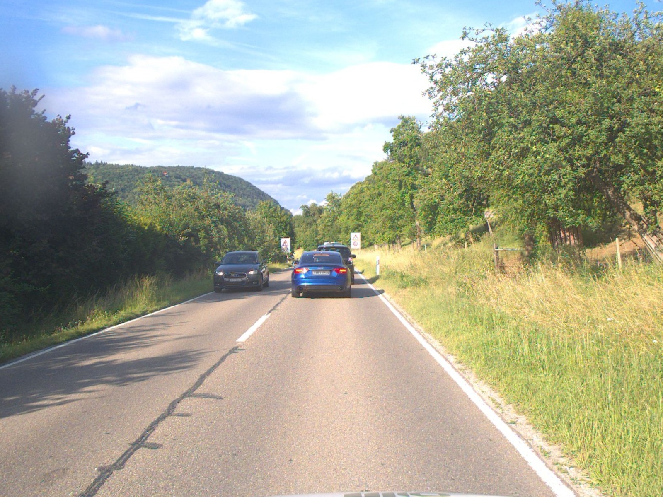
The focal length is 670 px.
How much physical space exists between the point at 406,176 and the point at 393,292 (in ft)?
87.0

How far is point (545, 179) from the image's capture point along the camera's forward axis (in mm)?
11880

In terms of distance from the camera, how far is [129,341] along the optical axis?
37.8ft

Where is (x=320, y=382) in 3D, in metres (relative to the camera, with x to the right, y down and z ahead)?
(-0.13, 1.44, 7.62)

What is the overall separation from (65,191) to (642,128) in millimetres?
15175

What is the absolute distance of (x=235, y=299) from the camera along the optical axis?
2048cm

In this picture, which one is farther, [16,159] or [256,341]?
[16,159]

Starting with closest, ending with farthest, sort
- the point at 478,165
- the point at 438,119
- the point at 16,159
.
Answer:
the point at 478,165 → the point at 438,119 → the point at 16,159

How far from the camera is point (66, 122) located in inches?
812

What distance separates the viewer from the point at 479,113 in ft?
44.1

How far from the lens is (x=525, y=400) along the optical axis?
6.53 metres

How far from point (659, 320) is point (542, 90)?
663cm

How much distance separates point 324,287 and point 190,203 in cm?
2939

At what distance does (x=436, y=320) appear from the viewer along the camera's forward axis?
12884 millimetres

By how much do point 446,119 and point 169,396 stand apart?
874 cm

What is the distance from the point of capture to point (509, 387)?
7.17m

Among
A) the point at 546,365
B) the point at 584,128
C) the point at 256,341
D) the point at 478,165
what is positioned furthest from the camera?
the point at 478,165

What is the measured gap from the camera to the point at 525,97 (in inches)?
512

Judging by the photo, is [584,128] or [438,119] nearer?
[584,128]

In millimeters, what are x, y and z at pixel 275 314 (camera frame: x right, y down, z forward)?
(-1265, 1433, 15325)

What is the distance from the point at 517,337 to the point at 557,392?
299 centimetres

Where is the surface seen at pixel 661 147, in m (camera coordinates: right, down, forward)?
(6.56, -1.92, 13.00)

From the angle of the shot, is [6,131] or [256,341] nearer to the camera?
[256,341]
